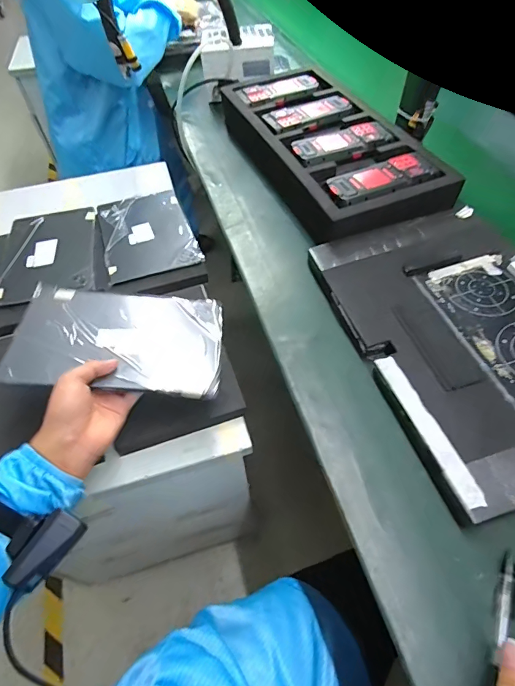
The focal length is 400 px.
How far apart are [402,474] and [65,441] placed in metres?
0.354

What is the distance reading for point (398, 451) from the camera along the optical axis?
425 mm

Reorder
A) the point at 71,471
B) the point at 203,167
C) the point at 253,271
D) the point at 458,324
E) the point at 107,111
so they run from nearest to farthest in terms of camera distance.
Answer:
the point at 71,471
the point at 458,324
the point at 253,271
the point at 203,167
the point at 107,111

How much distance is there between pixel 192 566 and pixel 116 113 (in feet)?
3.878

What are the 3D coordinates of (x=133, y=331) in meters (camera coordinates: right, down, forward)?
(-0.170, -0.016, 0.546)

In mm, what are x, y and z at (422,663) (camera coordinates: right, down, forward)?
(132, 258, 319)

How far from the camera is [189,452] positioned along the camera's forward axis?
547mm

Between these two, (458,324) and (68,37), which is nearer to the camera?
(458,324)

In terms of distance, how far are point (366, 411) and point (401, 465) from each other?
0.067 m

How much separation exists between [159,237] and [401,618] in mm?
683

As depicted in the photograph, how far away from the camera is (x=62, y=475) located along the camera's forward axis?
410 millimetres

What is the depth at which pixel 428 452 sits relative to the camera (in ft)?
1.298

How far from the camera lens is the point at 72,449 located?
1.377 ft

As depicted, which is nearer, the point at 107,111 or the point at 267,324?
the point at 267,324

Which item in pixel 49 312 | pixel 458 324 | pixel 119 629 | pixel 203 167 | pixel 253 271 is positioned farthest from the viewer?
pixel 119 629

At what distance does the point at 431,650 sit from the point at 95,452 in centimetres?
36.3

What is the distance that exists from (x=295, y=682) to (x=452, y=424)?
1.104 feet

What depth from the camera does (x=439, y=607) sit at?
1.119ft

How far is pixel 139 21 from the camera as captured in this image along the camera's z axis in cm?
88.0

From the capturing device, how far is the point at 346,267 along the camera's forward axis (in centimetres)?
54.2

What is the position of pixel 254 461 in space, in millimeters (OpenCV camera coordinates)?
(-10, 356, 1193)

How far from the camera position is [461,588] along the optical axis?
34.6cm

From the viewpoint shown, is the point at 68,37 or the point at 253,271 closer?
the point at 253,271
